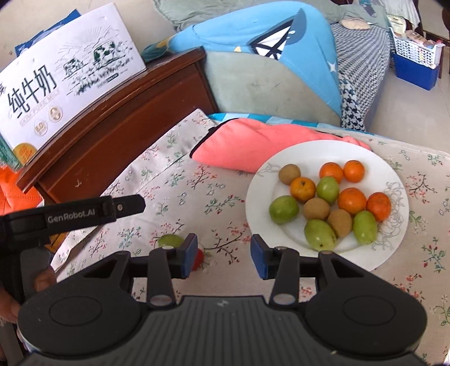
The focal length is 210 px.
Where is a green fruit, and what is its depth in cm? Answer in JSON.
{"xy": [283, 210], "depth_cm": 21.8}
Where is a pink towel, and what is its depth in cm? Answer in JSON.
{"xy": [239, 144], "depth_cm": 33.7}
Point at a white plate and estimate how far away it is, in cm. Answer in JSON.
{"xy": [310, 155], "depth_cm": 28.2}
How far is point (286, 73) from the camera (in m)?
0.34
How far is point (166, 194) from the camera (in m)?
0.35
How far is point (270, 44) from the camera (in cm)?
30.8
